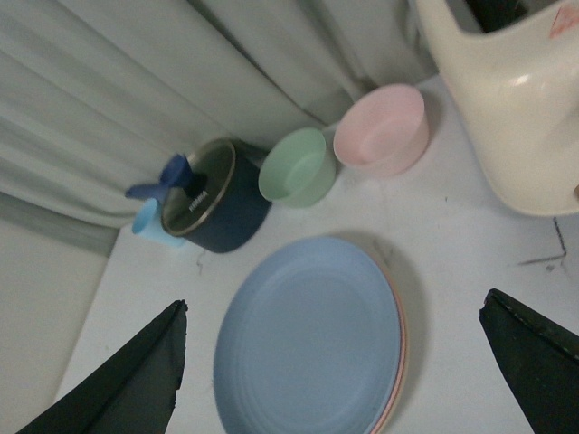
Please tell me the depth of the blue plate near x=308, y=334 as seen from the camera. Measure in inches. 15.6in
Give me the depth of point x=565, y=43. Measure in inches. 7.4in
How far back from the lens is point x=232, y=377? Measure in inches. 16.5in
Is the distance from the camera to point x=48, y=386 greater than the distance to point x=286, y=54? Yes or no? yes
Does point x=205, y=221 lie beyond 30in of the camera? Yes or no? no
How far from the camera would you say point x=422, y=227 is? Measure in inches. 14.8in
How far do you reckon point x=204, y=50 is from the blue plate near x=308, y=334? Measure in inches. 13.7in
